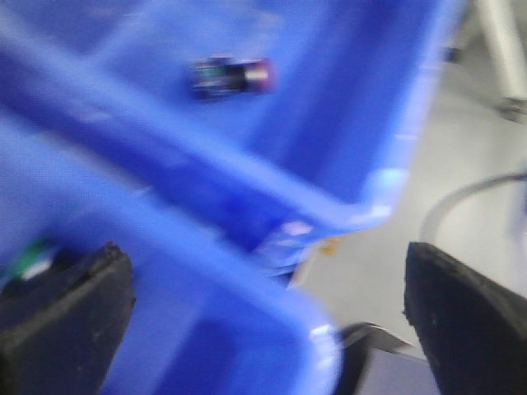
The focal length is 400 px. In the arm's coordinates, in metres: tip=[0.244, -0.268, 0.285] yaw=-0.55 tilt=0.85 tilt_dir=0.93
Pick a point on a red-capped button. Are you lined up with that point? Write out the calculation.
Red-capped button: pixel (233, 76)
Spot straight below the gripper: (222, 361)
Error right in the picture: about -0.008 m (measured in the arm's xy plane; from this camera angle, the point appears right of the landing spot)
Error up in the picture: about 0.251 m
Picture right, in the arm's axes = (cos(yaw), sin(yaw)) = (cos(-0.55), sin(-0.55)) = (0.853, -0.523)
Picture up, in the arm's axes = (-sin(yaw), cos(yaw)) = (0.523, 0.853)
Move = error right * picture right + error up * picture up = -0.008 * (0.853, -0.523) + 0.251 * (0.523, 0.853) = (0.124, 0.218) m
Target = tip + move = (0.244, -0.268) + (0.124, 0.218) = (0.368, -0.050) m
Distance to move = sqrt(0.124^2 + 0.218^2) = 0.251 m
Lined up (within 0.02 m)? 0.251 >= 0.02, so no
